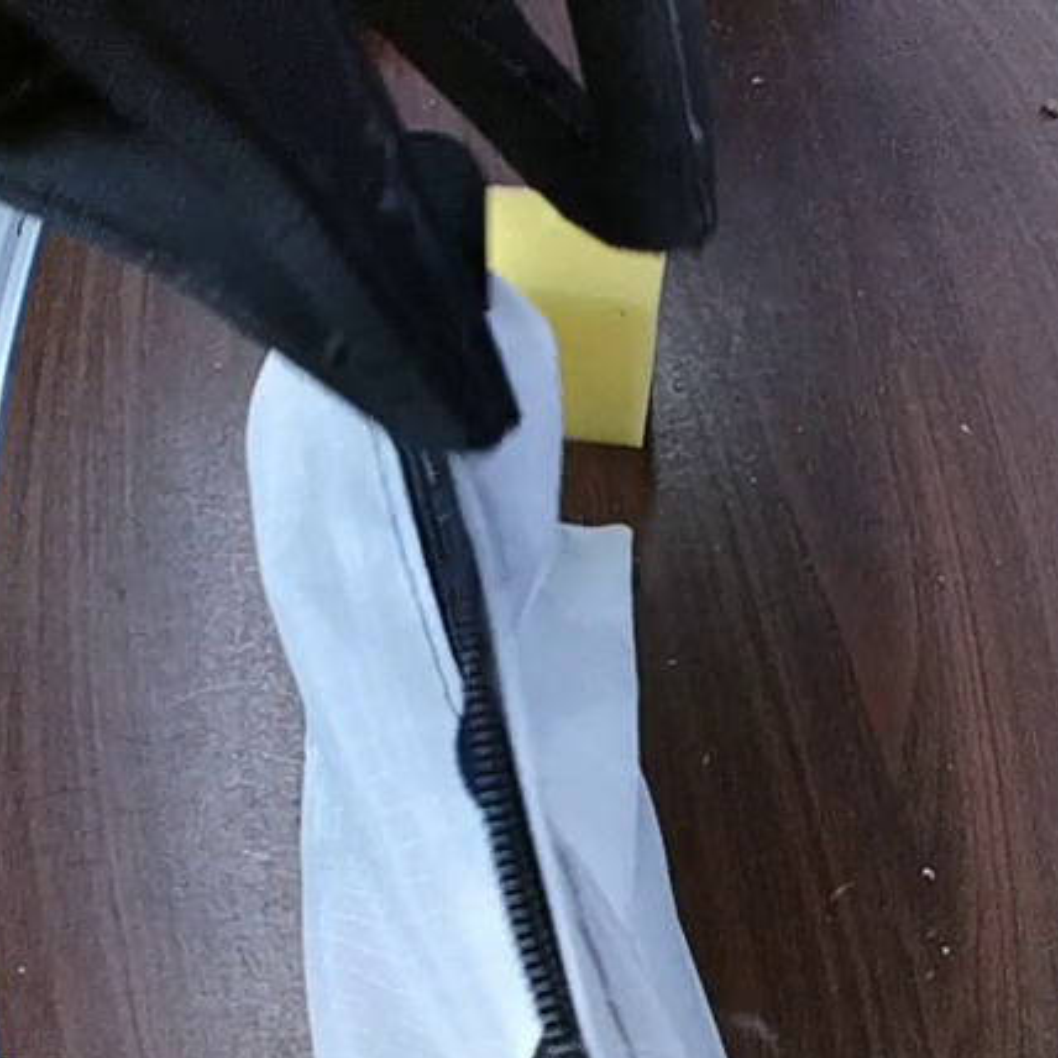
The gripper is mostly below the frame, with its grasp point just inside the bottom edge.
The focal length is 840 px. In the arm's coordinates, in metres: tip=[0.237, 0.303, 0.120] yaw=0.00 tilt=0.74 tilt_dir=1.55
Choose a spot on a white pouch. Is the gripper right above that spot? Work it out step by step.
White pouch: at (423, 1024)
Spot straight below the gripper: (598, 950)
Error right in the picture: about -0.031 m
Error up in the picture: about -0.006 m
Picture right, in the arm's axes = (cos(yaw), sin(yaw)) = (cos(0.00), sin(0.00)) = (1.000, 0.000)
Picture up, in the arm's axes = (-sin(yaw), cos(yaw)) = (0.000, 1.000)
Move = error right * picture right + error up * picture up = -0.031 * (1.000, 0.000) + (-0.006) * (0.000, 1.000) = (-0.031, -0.006) m
Goal = tip + move = (0.237, 0.303) + (-0.031, -0.006) = (0.206, 0.297) m
Distance to move = sqrt((-0.031)^2 + (-0.006)^2) = 0.032 m
Lined up (within 0.02 m)? 0.032 >= 0.02, so no
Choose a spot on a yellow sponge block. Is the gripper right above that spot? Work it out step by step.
Yellow sponge block: at (594, 290)
Spot straight below the gripper: (598, 950)
Error right in the picture: about 0.000 m
Error up in the picture: about 0.138 m
Picture right, in the arm's axes = (cos(yaw), sin(yaw)) = (cos(0.00), sin(0.00)) = (1.000, 0.000)
Picture up, in the arm's axes = (-sin(yaw), cos(yaw)) = (0.000, 1.000)
Move = error right * picture right + error up * picture up = 0.000 * (1.000, 0.000) + 0.138 * (0.000, 1.000) = (0.000, 0.138) m
Goal = tip + move = (0.237, 0.303) + (0.000, 0.138) = (0.237, 0.441) m
Distance to move = sqrt(0.000^2 + 0.138^2) = 0.138 m
Lined up (within 0.02 m)? 0.138 >= 0.02, so no
